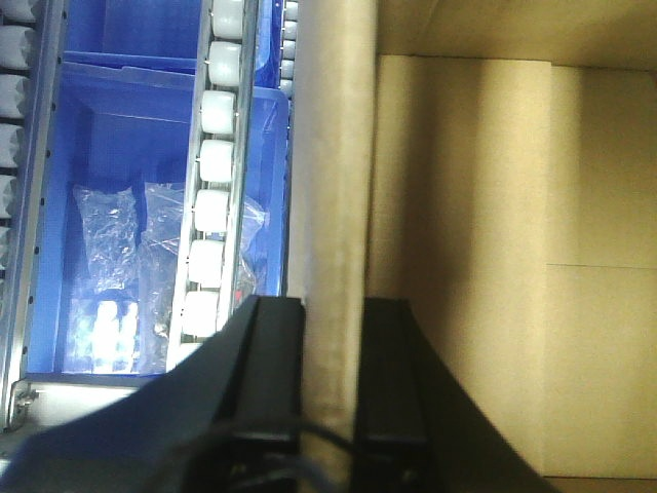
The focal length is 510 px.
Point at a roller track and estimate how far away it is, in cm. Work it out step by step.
Pixel: (210, 205)
Edge pixels: (187, 182), (243, 187)
Span in the image = √((243 − 187)² + (187 − 182)²) = 56 px
Real span ≈ 4.3 cm
Distance = focal length × real span ÷ span in the image = 510 × 4.3 ÷ 56 = 39.2 cm
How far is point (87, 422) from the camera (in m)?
0.070
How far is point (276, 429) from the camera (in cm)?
7.9
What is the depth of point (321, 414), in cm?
8.5
